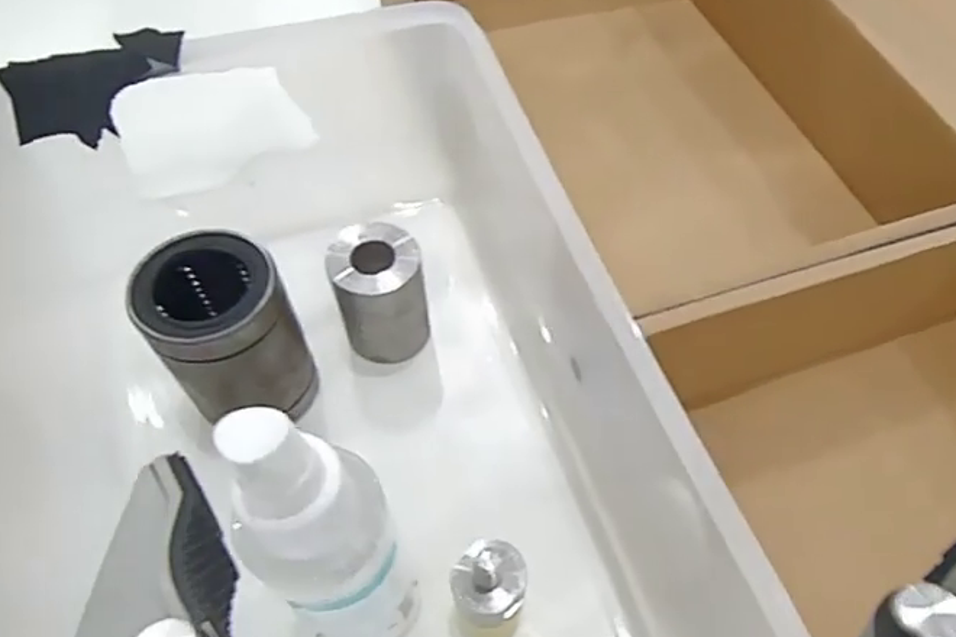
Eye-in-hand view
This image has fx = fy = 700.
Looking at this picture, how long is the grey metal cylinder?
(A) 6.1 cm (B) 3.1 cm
A
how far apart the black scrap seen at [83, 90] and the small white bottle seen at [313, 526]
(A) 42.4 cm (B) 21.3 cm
B
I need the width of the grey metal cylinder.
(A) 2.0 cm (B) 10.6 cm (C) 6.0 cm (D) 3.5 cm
D
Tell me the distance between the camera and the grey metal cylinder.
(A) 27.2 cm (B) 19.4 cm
A
